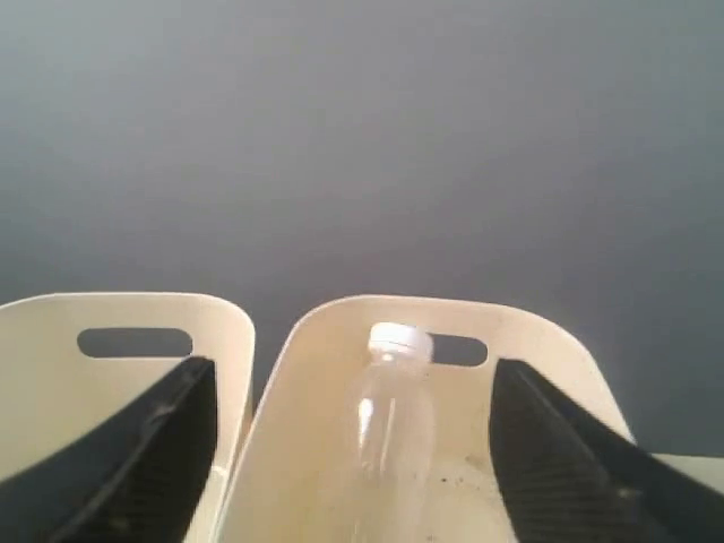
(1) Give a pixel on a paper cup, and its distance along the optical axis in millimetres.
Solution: not in this picture
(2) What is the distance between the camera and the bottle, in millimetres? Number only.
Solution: 410
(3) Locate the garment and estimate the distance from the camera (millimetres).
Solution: garment not found
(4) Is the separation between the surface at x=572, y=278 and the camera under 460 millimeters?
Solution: no
